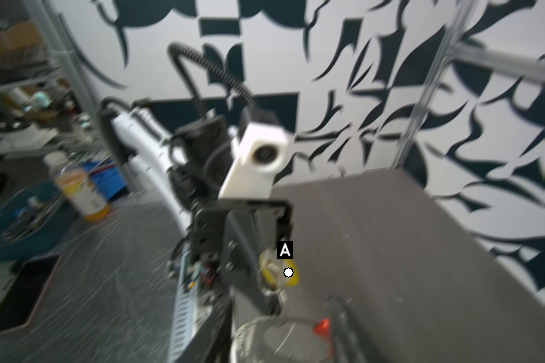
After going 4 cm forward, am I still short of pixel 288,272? yes
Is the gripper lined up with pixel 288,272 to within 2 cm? no
